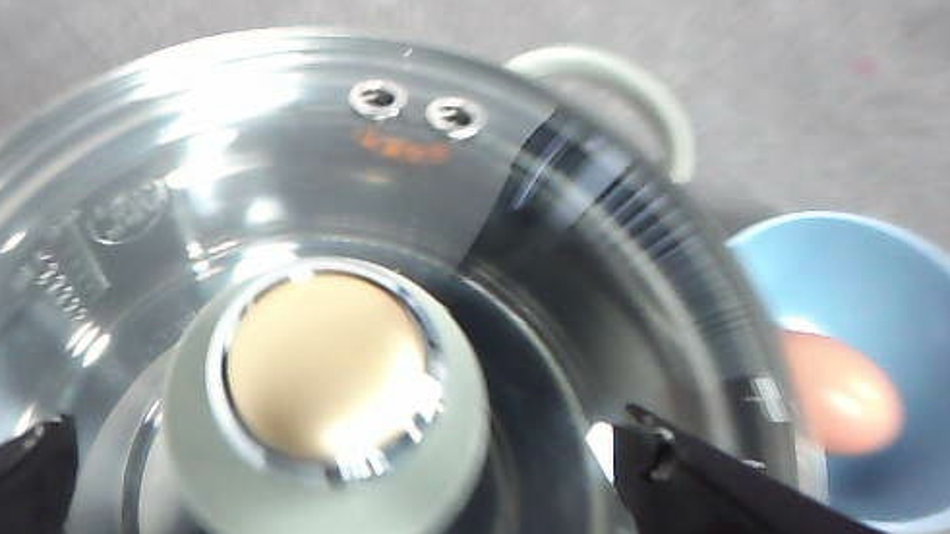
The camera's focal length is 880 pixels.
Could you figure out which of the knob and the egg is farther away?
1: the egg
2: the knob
1
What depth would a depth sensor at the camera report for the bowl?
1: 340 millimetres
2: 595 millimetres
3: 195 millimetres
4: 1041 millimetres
1
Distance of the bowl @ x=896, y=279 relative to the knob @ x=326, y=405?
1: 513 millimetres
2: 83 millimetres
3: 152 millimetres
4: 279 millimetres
4
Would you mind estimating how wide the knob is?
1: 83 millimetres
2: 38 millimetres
2
